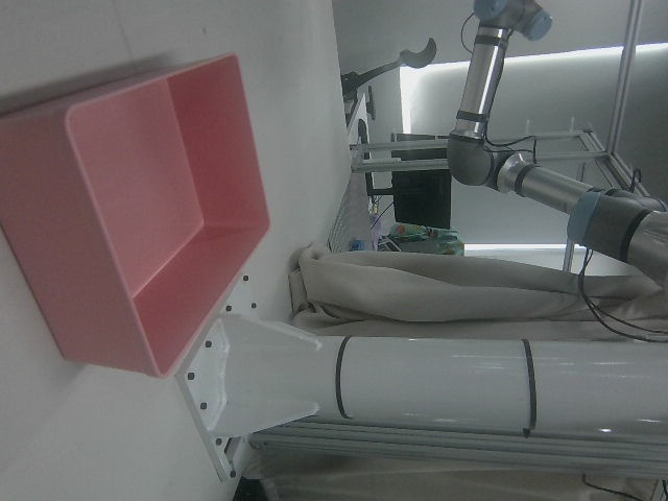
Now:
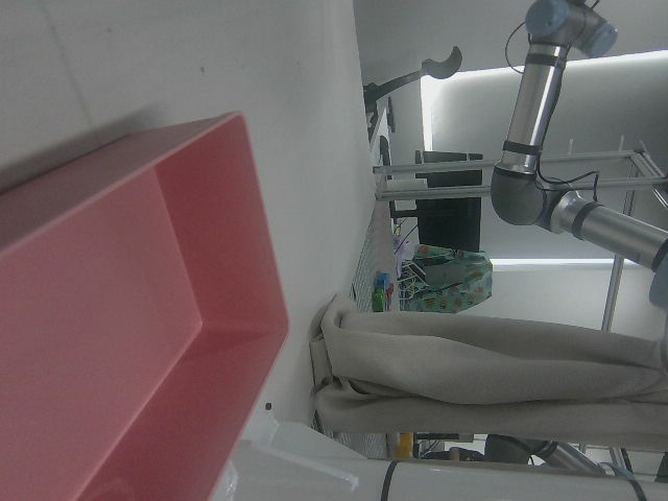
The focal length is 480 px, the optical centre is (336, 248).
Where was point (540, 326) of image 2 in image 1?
[480, 261]
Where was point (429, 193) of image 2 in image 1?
[402, 165]
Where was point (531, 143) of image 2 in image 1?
[480, 112]
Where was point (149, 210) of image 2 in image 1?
[167, 126]
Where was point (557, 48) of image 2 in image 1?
[500, 30]
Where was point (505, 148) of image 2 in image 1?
[458, 117]
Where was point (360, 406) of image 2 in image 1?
[331, 326]
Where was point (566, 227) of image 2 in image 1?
[509, 185]
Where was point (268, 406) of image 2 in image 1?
[253, 305]
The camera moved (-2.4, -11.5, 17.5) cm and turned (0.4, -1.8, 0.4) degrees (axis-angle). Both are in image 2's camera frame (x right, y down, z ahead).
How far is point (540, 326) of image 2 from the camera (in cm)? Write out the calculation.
Match in image 1: (480, 261)
Lens distortion: small
Without the rotation = (480, 261) rotated by (-0.4, 1.8, -0.4) degrees = (497, 263)
Parallax in y = 263 - 326 = -63 px
Pixels from centre = 263 - 248 = 15 px
Depth = (focal length * move down - pixels from centre * move ahead) / parallax = (480 * (-11.5) - 15 * 17.5) / (-63) = (-5520 - 262.5) / (-63) = -5782.5 / (-63) = 91.8 cm
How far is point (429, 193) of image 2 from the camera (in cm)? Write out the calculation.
Match in image 1: (402, 165)
Lens distortion: small
Without the rotation = (402, 165) rotated by (-0.4, 1.8, -0.4) degrees = (417, 168)
Parallax in y = 168 - 193 = -25 px
Pixels from centre = 168 - 248 = -80 px
Depth = (focal length * move down - pixels from centre * move ahead) / parallax = (480 * (-11.5) - (-80) * 17.5) / (-25) = (-5520 - (-1400)) / (-25) = -4120 / (-25) = 164.8 cm
